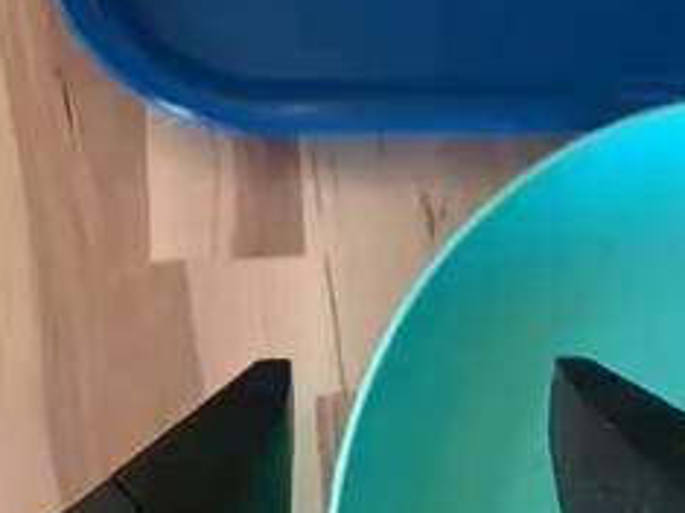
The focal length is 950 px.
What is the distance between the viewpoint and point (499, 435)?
0.270 metres

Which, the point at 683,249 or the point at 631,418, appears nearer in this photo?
the point at 631,418

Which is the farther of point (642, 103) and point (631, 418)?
point (642, 103)

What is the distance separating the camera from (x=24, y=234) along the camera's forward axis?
273 mm

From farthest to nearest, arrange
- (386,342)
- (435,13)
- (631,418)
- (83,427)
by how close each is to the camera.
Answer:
1. (435,13)
2. (83,427)
3. (386,342)
4. (631,418)

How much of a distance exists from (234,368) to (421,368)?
5.6 cm

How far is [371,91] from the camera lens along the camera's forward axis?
0.916ft

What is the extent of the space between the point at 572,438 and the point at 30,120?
0.224 m

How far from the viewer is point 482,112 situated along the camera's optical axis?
0.884 feet

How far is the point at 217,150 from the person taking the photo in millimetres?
283

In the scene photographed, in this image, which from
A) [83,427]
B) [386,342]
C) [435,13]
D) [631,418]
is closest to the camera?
[631,418]

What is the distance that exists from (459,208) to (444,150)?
0.019 metres

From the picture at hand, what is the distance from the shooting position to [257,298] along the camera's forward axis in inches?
10.85

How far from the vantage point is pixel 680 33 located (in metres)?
0.301

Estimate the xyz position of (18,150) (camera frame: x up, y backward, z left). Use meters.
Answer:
(0.031, -0.278, 0.095)

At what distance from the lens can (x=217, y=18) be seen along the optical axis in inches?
11.34

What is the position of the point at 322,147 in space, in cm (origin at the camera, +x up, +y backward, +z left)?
(3.3, -28.6, 0.6)

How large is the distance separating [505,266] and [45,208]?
0.438 ft

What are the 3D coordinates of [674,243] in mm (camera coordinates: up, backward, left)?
(4, -282, -100)

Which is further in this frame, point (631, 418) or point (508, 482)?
point (508, 482)

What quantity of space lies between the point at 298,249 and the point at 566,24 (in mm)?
112

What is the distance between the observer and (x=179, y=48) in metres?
0.284
